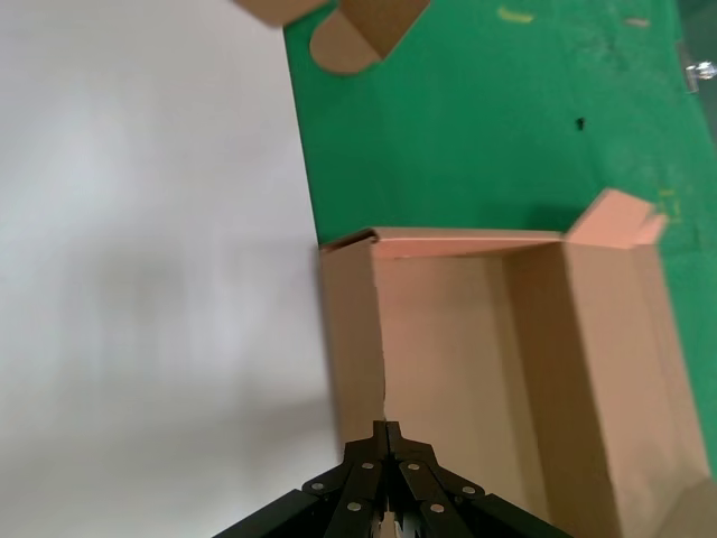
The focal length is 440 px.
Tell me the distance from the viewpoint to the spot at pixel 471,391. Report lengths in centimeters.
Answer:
30.9 centimeters
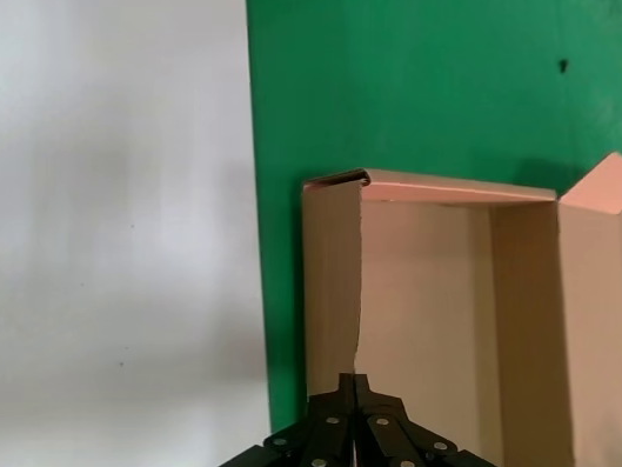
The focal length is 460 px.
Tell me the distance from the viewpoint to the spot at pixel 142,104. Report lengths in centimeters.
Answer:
21.5 centimeters
